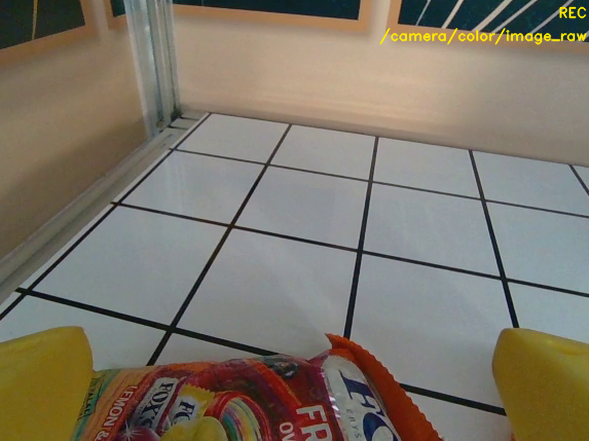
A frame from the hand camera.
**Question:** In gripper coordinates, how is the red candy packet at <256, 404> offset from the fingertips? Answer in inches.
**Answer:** Left 0.5 inches; down 2.7 inches; forward 1.4 inches

